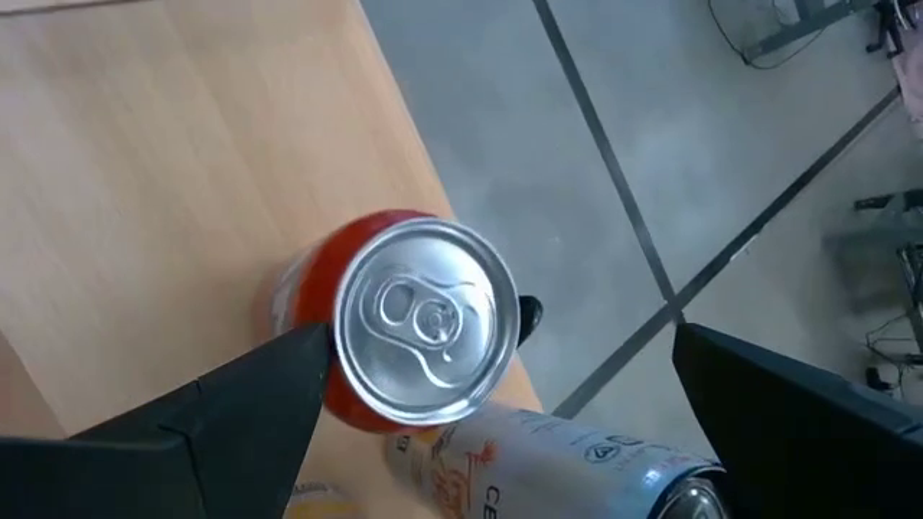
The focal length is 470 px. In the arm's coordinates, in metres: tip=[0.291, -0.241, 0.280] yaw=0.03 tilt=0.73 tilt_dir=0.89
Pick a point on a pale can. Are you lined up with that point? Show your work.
Pale can: at (511, 463)
Where the gripper would land, going straight down: (471, 338)
Gap right in the image ≈ 0.029 m
Gap up in the image ≈ -0.041 m
Image right, in the arm's axes = (cos(yaw), sin(yaw)) = (cos(0.03), sin(0.03)) = (1.000, 0.030)
Image up, in the arm's axes = (-sin(yaw), cos(yaw)) = (-0.030, 1.000)
Move = gap right * image right + gap up * image up = 0.029 * (1.000, 0.030) + (-0.041) * (-0.030, 1.000) = (0.030, -0.040) m
Target = tip + move = (0.291, -0.241) + (0.030, -0.040) = (0.321, -0.281) m
Distance to move = sqrt(0.030^2 + (-0.040)^2) = 0.050 m
Lined up (within 0.02 m)? 0.050 >= 0.02, so no
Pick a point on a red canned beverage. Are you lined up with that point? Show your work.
Red canned beverage: at (405, 280)
Where the gripper would land, going straight down: (471, 338)
Gap right in the image ≈ -0.020 m
Gap up in the image ≈ 0.015 m
Image right, in the arm's axes = (cos(yaw), sin(yaw)) = (cos(0.03), sin(0.03)) = (1.000, 0.030)
Image up, in the arm's axes = (-sin(yaw), cos(yaw)) = (-0.030, 1.000)
Move = gap right * image right + gap up * image up = -0.020 * (1.000, 0.030) + 0.015 * (-0.030, 1.000) = (-0.020, 0.014) m
Target = tip + move = (0.291, -0.241) + (-0.020, 0.014) = (0.271, -0.227) m
Distance to move = sqrt((-0.020)^2 + 0.014^2) = 0.024 m
Lined up (within 0.02 m)? 0.024 >= 0.02, so no
